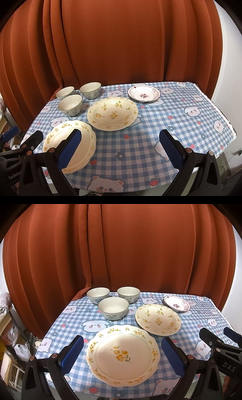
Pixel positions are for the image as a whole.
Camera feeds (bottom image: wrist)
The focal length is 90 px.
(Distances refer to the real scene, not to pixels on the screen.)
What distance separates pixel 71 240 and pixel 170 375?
836 mm

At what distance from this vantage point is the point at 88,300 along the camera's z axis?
548 mm

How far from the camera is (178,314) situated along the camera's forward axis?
0.441 metres

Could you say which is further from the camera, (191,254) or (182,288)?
(182,288)

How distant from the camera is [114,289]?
635mm

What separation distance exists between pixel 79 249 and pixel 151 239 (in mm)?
418

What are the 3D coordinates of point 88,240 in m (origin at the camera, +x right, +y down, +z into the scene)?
(-0.188, -0.392, 0.394)

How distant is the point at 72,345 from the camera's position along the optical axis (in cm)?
8.3

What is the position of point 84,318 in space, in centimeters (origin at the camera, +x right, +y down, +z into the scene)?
(-17.8, 4.5, 41.3)

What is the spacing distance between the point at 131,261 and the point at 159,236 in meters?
0.248

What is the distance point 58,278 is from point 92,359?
55.3cm

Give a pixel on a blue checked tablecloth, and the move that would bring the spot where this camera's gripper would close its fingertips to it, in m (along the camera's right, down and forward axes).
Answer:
(79,318), offset (-0.207, 0.011, 0.282)

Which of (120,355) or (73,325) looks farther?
(73,325)

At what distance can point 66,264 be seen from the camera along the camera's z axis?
48.1cm

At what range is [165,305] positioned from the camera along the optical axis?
514 mm

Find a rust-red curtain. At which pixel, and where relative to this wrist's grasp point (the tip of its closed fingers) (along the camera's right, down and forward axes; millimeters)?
[121,249], offset (-5, -383, 329)

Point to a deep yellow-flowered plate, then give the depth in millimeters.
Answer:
[158,319], 400 millimeters

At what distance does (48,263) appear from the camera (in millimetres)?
417

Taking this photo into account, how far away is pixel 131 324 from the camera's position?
1.271 feet

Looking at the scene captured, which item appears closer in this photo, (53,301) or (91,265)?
(91,265)
